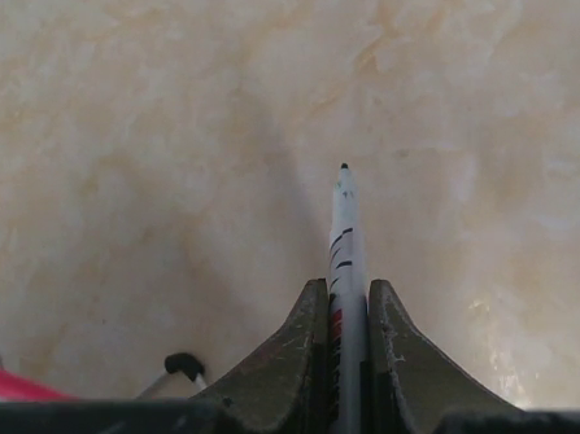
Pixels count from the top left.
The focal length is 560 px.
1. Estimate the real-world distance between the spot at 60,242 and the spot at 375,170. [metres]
0.232
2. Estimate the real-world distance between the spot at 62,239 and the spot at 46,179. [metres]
0.043
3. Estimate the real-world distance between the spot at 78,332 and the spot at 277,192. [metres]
0.178
